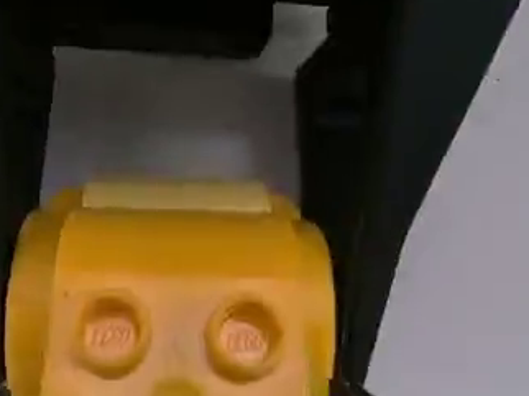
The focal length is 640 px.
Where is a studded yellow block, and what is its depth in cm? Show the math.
Position in the image: (178, 339)
Edge pixels: (9, 377), (331, 377)
Size in pixels = 331 - 9 = 322 px
True size ≈ 4.6 cm
Depth = focal length × true size / size in pixels = 640 × 4.6 / 322 = 9.1 cm
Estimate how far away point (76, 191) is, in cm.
11.0
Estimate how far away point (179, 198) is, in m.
0.11
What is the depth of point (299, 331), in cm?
8.6
